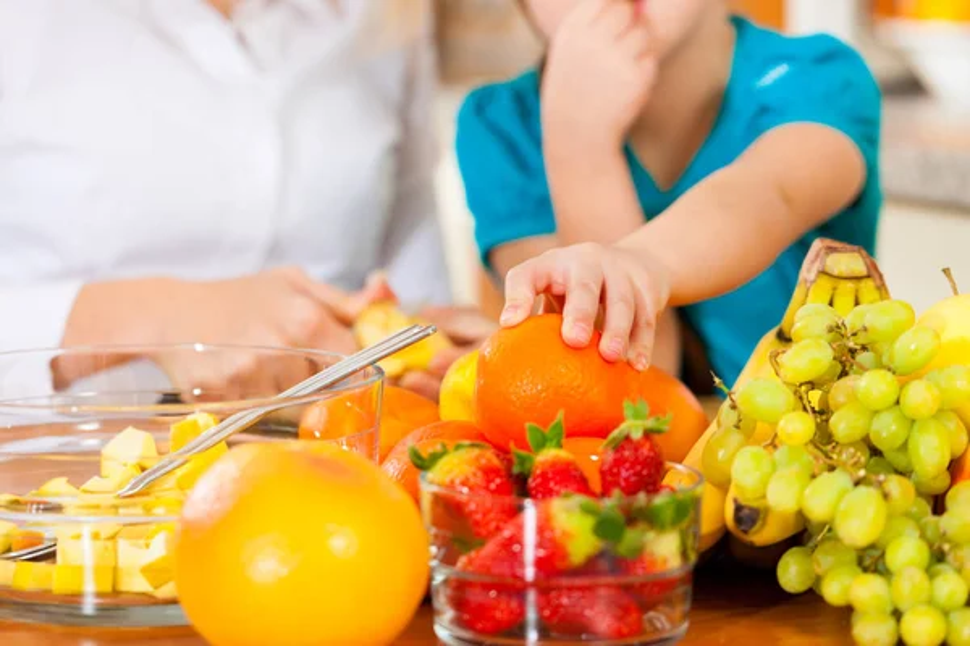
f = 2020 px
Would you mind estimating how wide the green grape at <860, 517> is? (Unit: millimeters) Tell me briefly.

Maybe 22 mm.

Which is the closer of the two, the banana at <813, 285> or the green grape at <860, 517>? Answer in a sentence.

The green grape is nearer the lens.

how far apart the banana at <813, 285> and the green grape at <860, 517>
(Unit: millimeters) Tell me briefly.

approx 146 mm

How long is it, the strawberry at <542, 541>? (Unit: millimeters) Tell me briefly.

Probably 45 mm.

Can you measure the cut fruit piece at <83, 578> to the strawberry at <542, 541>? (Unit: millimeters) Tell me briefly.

~198 mm

